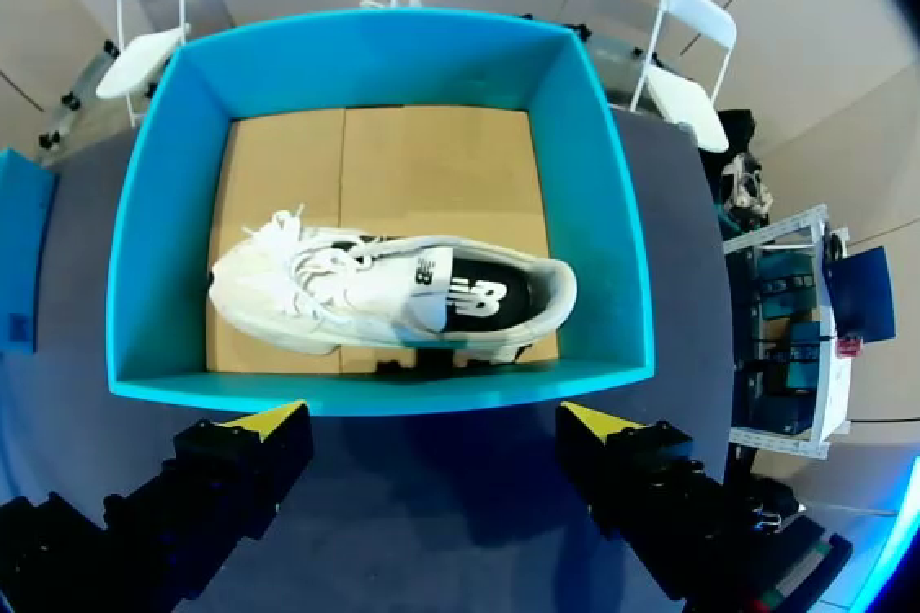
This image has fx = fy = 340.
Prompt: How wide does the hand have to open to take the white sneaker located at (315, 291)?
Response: approx. 71 mm

